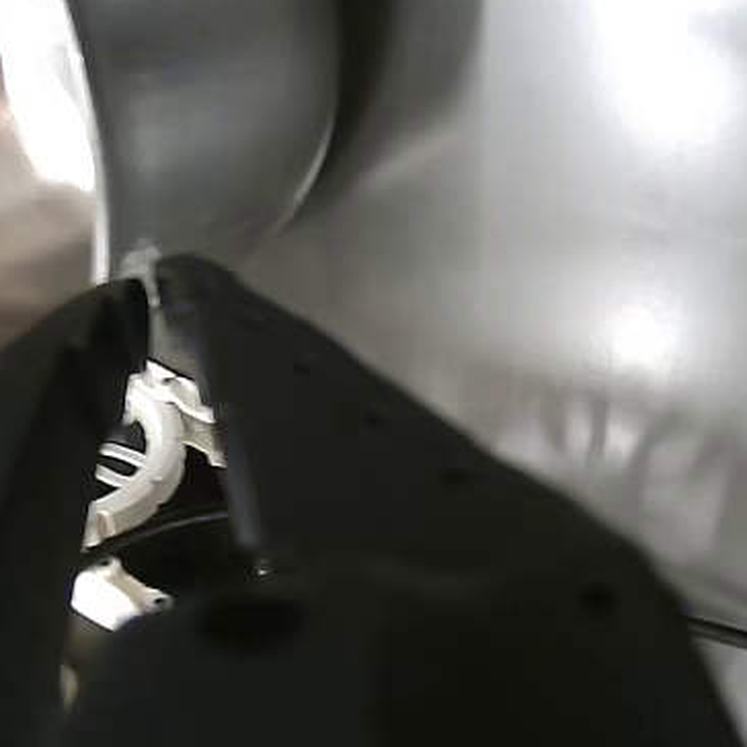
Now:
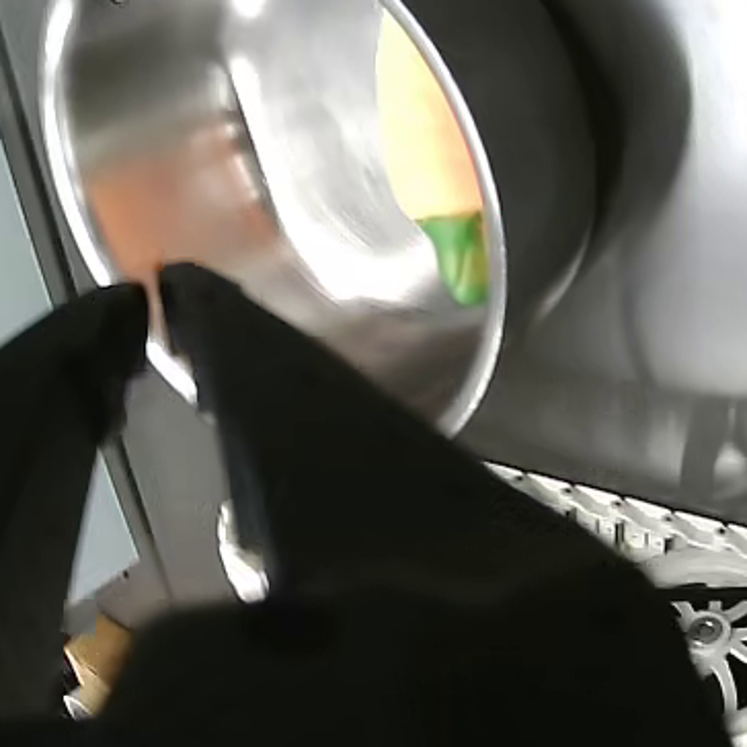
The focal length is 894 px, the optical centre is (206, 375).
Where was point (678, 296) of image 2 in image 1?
[452, 229]
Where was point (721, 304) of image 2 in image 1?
[509, 248]
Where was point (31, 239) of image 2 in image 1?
out of view
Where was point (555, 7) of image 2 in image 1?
out of view
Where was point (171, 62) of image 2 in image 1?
out of view
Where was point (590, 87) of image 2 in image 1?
out of view
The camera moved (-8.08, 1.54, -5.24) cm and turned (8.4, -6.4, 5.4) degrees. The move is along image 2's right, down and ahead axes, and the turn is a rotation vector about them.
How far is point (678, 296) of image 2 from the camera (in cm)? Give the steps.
Match in image 1: (452, 229)
Lens distortion: too large to triangulate
Estimated depth ~ 29.0 cm
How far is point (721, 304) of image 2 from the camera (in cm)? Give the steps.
Match in image 1: (509, 248)
Lens distortion: too large to triangulate
Estimated depth ~ 27.7 cm
